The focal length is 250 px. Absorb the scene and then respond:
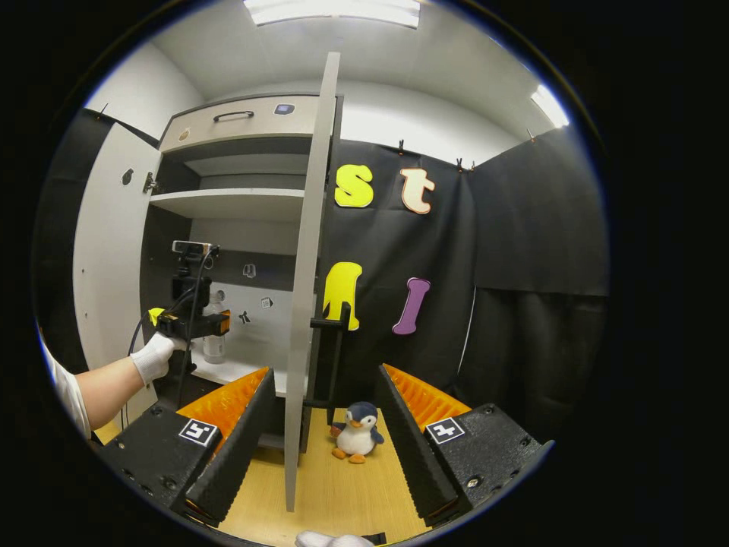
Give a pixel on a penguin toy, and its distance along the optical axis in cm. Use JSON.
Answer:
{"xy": [356, 434], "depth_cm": 55.5}

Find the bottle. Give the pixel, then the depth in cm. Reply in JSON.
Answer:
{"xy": [214, 346], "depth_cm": 51.9}

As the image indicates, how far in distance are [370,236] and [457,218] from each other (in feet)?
1.701

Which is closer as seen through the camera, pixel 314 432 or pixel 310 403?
pixel 310 403

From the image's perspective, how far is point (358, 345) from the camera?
1027mm

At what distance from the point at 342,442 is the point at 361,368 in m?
0.499

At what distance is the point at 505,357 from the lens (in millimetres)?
953

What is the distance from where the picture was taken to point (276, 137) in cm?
42.3

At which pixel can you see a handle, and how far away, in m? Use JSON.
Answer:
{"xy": [234, 115], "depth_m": 0.394}

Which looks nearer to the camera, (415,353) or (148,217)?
(148,217)

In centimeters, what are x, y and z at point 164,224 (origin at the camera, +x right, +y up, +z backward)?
(-56.6, 17.0, -50.4)

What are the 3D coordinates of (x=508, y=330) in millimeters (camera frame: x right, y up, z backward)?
(703, -291, -977)

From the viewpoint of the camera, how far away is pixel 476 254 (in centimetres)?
120.2

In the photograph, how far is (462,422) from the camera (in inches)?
2.85

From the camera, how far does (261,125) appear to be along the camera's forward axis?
0.402 metres

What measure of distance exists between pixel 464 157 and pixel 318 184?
143.7 cm

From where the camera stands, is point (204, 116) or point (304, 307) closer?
point (304, 307)

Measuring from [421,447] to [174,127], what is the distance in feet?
2.677

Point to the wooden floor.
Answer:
[334, 494]

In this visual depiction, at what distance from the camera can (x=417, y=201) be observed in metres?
1.082

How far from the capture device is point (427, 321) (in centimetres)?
112.7
